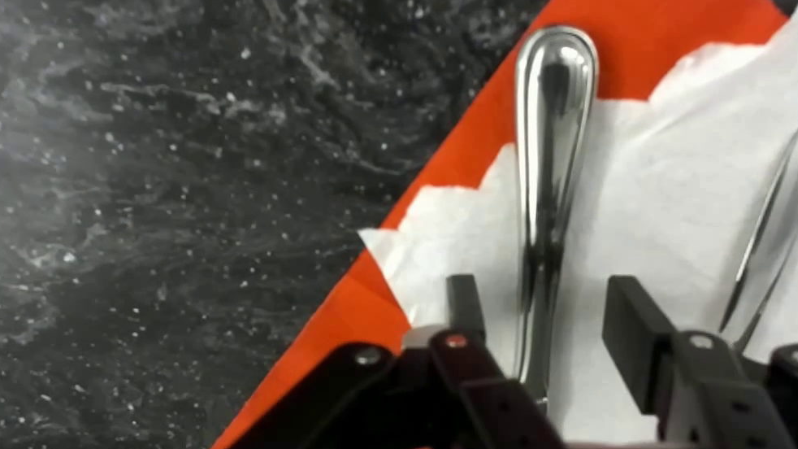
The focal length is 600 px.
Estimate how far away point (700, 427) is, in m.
0.097
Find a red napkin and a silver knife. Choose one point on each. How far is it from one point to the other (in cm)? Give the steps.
Red napkin: pixel (655, 7), depth ≈ 15.3 cm
Silver knife: pixel (781, 217), depth ≈ 16.9 cm
Gap in the image plane ≈ 6.7 cm
Depth gap = 16.9 - 15.3 = 1.6 cm
Distance = √(gap in the image plane² + depth gap²) = √(6.7² + 1.6²) = 6.9 cm
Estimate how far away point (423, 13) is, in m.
0.155
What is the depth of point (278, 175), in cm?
16.8
